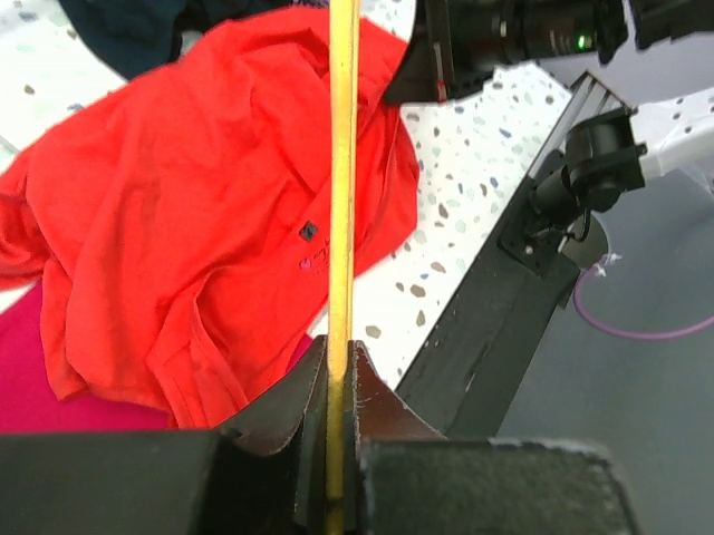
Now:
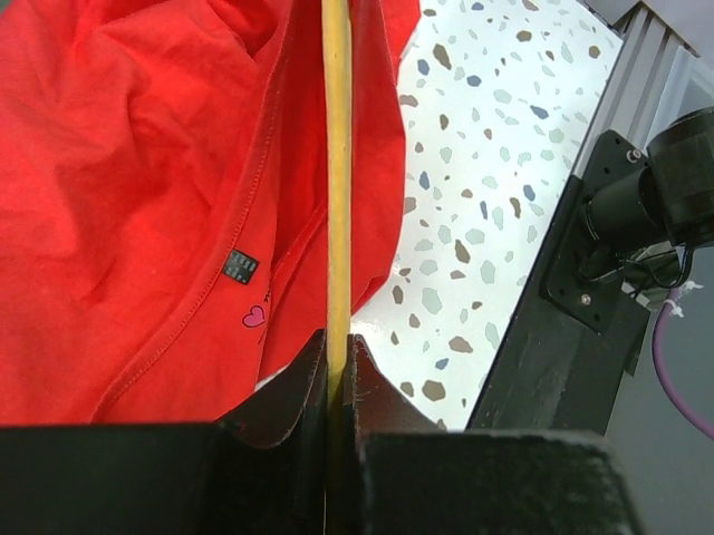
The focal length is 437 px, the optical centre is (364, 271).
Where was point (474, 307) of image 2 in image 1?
[449, 245]
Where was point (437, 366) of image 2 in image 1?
[421, 277]
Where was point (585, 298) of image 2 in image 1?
[528, 249]
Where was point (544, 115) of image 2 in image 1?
[509, 135]
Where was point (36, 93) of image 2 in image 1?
[206, 84]
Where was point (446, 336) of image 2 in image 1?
[429, 260]
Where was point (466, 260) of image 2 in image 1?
[446, 216]
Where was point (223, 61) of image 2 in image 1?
[303, 77]
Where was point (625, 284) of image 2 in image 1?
[560, 246]
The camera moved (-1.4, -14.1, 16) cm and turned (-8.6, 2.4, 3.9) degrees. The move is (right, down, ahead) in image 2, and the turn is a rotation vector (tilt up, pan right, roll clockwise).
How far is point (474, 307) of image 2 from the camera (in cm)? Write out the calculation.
Same point in image 1: (449, 245)
Lens distortion: small
Without the rotation = (449, 245) rotated by (8.6, -2.4, -3.9) degrees = (427, 173)
Disparity in y = 173 - 307 = -134 px
Pixels from centre = 173 - 271 = -98 px
Depth = (focal length * move down - pixels from centre * move ahead) / disparity = (437 * (-14.1) - (-98) * 16) / (-134) = (-6161.7 - (-1568)) / (-134) = -4593.7 / (-134) = 34.3 cm
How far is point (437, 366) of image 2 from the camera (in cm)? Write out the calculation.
Same point in image 1: (421, 277)
Lens distortion: small
Without the rotation = (421, 277) rotated by (8.6, -2.4, -3.9) degrees = (401, 208)
Disparity in y = 208 - 366 = -158 px
Pixels from centre = 208 - 271 = -63 px
Depth = (focal length * move down - pixels from centre * move ahead) / disparity = (437 * (-14.1) - (-63) * 16) / (-158) = (-6161.7 - (-1008)) / (-158) = -5153.7 / (-158) = 32.6 cm
